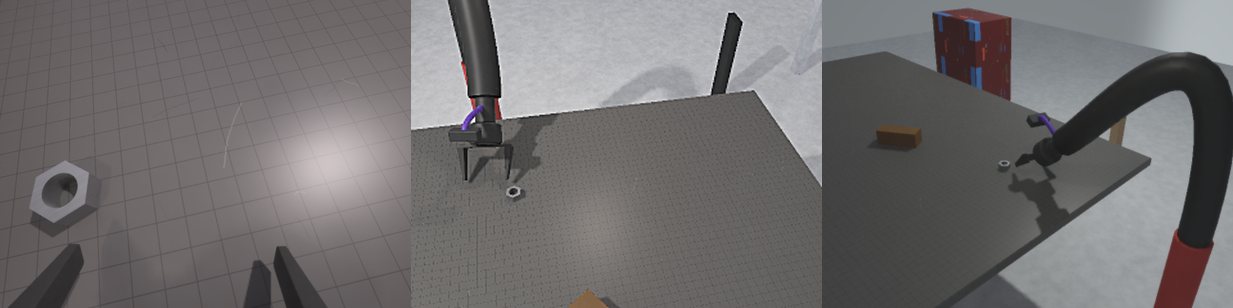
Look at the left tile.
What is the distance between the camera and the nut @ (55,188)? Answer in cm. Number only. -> 14.6
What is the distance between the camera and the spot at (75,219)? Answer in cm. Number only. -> 14.0
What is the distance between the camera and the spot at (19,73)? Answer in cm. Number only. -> 19.6
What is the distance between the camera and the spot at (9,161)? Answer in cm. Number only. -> 16.4
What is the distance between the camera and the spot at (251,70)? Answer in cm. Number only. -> 18.4
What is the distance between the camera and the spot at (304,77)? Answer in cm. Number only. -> 17.9
